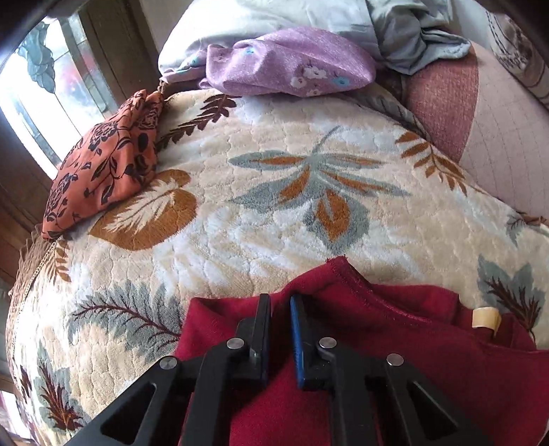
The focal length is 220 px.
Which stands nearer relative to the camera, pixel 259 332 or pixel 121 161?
pixel 259 332

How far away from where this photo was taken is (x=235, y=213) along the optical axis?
18.8 cm

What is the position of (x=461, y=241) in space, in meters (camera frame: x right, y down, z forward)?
(0.179, 0.012, 0.150)

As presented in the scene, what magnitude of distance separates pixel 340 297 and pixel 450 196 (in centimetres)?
17.8

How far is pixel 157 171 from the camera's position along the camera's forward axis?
0.801 ft

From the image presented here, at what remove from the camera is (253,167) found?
0.219 metres

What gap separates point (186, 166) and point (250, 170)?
8.2 cm

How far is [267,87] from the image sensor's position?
0.719 ft

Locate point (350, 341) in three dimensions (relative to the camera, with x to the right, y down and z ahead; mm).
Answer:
(47, 71, 113)

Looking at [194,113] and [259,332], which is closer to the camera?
[259,332]

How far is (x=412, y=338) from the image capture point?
0.339ft

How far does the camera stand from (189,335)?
11.5cm

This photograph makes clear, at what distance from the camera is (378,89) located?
0.764ft

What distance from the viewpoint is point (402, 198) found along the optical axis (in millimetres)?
181

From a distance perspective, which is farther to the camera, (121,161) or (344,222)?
(121,161)

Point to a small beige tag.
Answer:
(485, 318)

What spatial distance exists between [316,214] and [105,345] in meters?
0.230

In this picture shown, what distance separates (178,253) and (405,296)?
179 millimetres
